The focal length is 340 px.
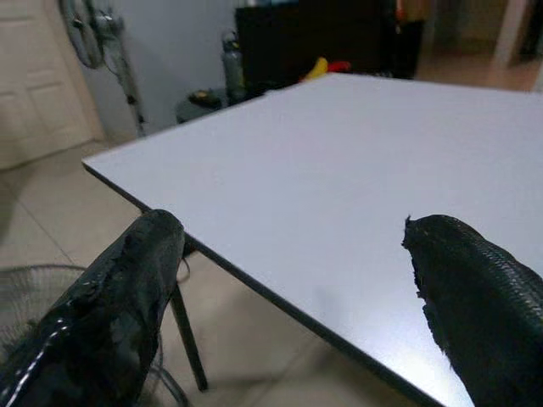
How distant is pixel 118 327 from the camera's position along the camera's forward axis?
6.4 cm

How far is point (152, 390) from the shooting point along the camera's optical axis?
850 mm

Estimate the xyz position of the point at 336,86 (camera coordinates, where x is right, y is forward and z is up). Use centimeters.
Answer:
(16.2, 86.1, 28.5)

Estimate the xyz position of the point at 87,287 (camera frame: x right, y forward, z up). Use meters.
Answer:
(-0.033, 0.062, -0.015)

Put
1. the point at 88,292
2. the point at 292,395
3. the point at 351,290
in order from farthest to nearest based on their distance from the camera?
the point at 292,395 > the point at 351,290 > the point at 88,292

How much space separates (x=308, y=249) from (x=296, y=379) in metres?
0.694

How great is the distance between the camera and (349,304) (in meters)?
0.262

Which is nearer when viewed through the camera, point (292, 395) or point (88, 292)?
point (88, 292)

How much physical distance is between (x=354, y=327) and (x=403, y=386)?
0.152 feet

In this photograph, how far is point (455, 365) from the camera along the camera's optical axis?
0.262 ft

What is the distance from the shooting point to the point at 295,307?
0.860 ft

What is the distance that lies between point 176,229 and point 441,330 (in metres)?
0.073

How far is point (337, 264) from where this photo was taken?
0.301 m

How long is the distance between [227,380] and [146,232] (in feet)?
3.041

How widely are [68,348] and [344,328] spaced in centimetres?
21.4

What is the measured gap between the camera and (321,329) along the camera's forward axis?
24.8 cm

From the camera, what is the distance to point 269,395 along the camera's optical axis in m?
0.851

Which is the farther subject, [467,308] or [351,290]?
[351,290]

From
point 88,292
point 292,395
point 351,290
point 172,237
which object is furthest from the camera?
point 292,395

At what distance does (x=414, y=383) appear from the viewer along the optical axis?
20.6cm

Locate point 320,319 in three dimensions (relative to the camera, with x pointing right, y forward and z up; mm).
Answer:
(36, 251, -86)

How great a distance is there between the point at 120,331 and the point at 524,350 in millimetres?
73

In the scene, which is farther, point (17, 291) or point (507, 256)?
point (17, 291)
